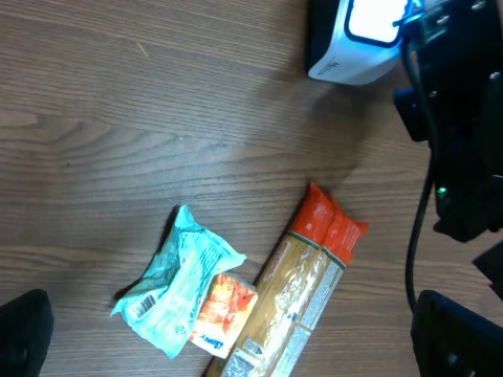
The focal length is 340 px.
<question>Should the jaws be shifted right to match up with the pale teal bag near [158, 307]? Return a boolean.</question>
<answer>false</answer>
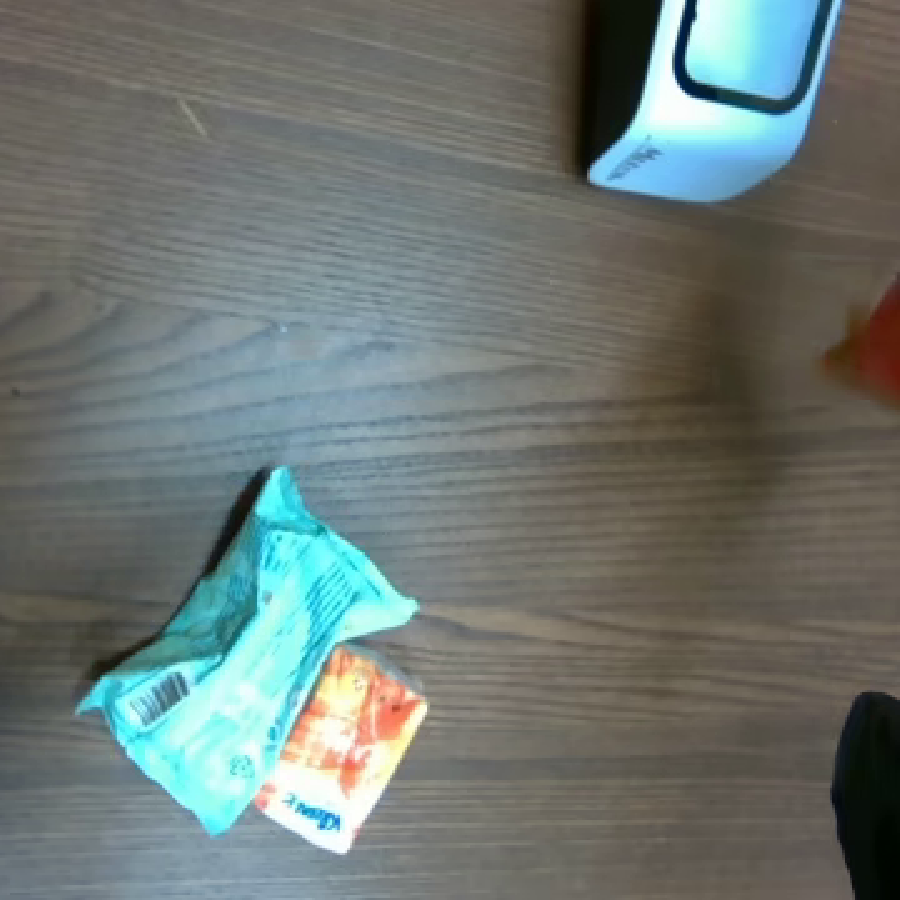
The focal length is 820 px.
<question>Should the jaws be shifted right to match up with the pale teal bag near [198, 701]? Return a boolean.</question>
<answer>false</answer>
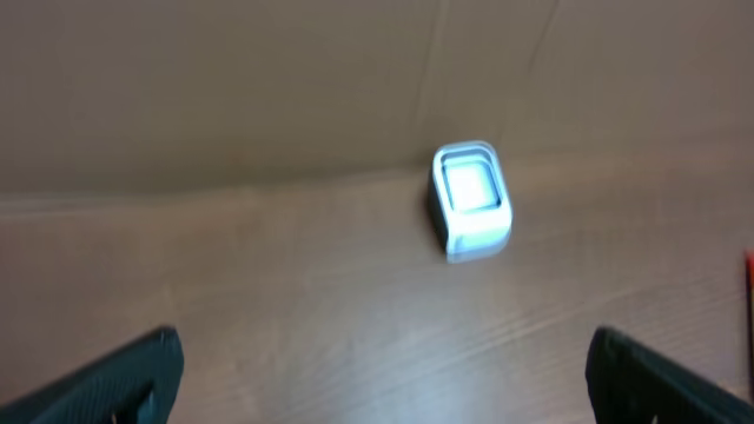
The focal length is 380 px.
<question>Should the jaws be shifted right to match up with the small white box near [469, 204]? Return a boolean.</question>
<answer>true</answer>
